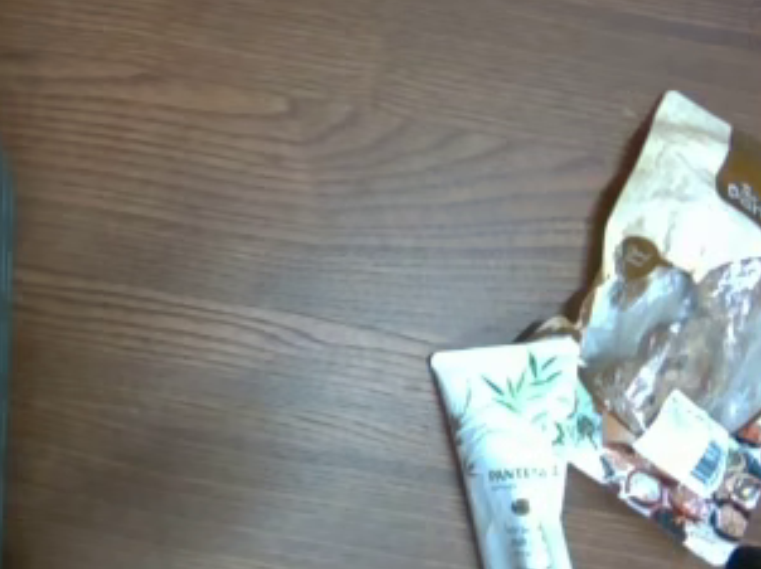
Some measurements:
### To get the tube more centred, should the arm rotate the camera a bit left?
no

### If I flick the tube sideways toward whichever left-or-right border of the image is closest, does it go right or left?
right

